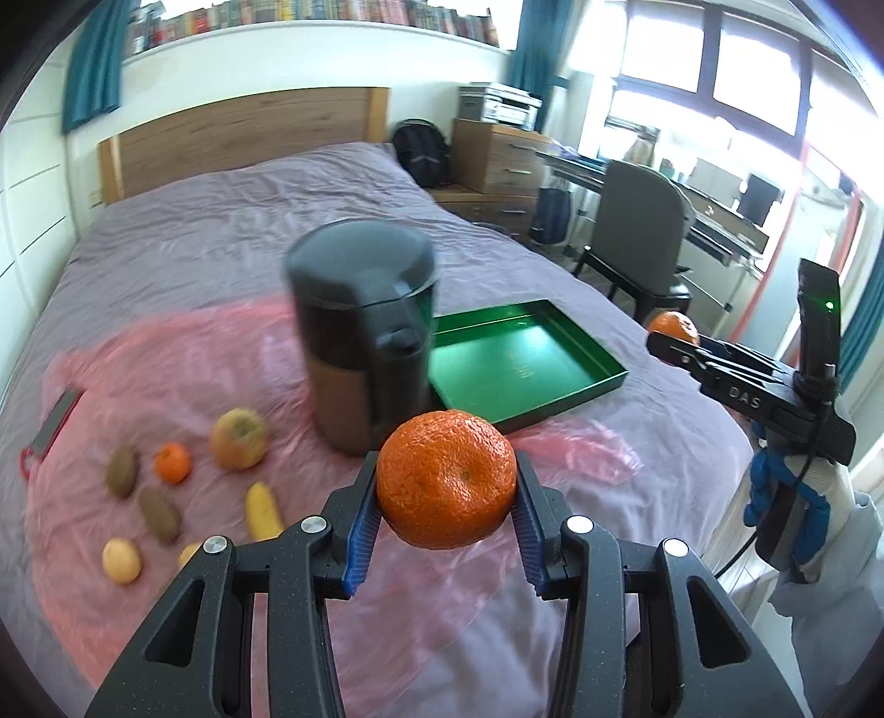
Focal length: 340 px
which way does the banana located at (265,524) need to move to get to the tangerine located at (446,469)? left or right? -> right
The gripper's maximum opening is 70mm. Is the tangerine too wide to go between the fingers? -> no
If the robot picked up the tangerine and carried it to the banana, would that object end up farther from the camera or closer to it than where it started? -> farther
